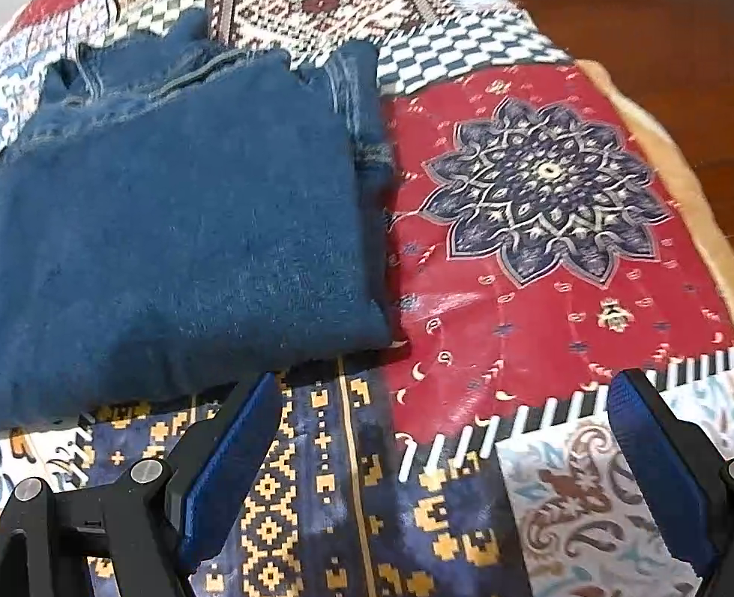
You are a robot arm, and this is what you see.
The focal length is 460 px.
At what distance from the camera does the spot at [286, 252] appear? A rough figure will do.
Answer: Around 18 centimeters.
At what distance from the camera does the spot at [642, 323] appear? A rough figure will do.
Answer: Around 15 centimeters.
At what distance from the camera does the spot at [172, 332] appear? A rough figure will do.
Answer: Around 17 centimeters.
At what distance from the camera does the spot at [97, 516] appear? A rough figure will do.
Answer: Around 7 centimeters.
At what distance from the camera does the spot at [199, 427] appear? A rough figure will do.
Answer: Around 9 centimeters.
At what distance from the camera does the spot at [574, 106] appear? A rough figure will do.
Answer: Around 22 centimeters.
